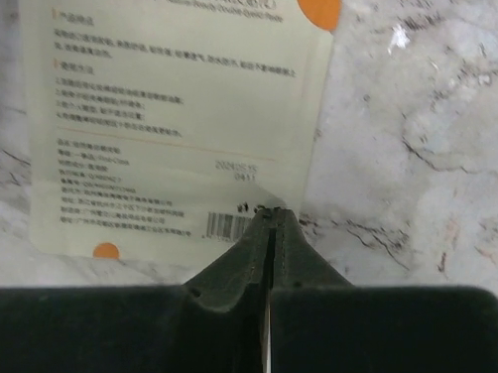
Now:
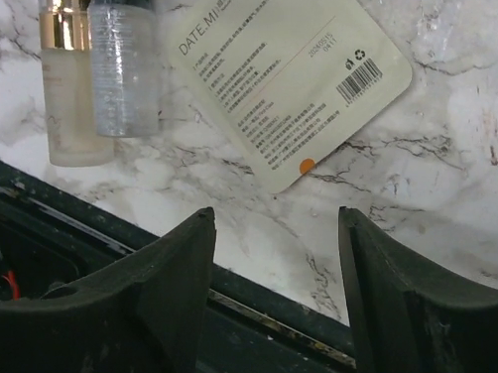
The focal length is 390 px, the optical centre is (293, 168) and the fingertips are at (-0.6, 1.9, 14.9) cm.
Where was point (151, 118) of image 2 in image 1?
out of view
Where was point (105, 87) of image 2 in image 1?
out of view
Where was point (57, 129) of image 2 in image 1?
out of view
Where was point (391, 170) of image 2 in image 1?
[333, 254]
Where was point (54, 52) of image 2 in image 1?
out of view
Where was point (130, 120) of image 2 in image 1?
out of view
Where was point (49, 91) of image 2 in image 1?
out of view
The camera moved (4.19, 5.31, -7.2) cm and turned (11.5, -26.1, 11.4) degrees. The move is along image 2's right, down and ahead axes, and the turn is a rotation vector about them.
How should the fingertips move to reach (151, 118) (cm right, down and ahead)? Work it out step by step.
Match in image 1: out of view, so can't triangulate
Depth by eye ≈ 22.9 cm
Right of the camera = (x - centre x) × depth / focal length = (151 - 293) × 22.9 / 390 = -8.3 cm
Down from the camera = (y - centre y) × depth / focal length = (118 - 168) × 22.9 / 390 = -2.9 cm
From the fingertips = (right, down, depth) - fingertips = (-8.3, -2.9, 22.9) - (-0.6, 1.9, 14.9) = (-7.7, -4.8, 8.0) cm
Between the fingers? no
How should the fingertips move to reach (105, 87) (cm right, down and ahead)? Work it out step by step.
Match in image 1: out of view, so can't triangulate
Depth by eye ≈ 21.0 cm
Right of the camera = (x - centre x) × depth / focal length = (105 - 293) × 21.0 / 390 = -10.1 cm
Down from the camera = (y - centre y) × depth / focal length = (87 - 168) × 21.0 / 390 = -4.4 cm
From the fingertips = (right, down, depth) - fingertips = (-10.1, -4.4, 21.0) - (-0.6, 1.9, 14.9) = (-9.5, -6.3, 6.1) cm
Between the fingers? no
